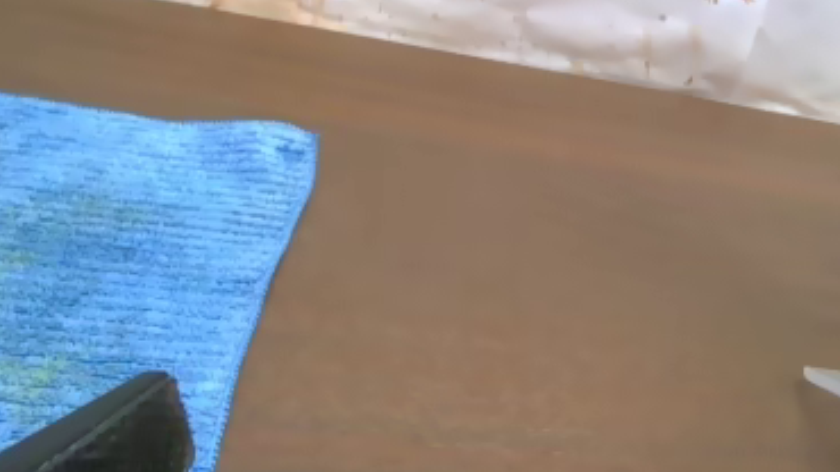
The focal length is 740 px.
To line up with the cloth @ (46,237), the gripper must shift left.
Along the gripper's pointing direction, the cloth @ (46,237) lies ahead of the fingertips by 19.3 centimeters.
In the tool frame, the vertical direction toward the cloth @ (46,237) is down.
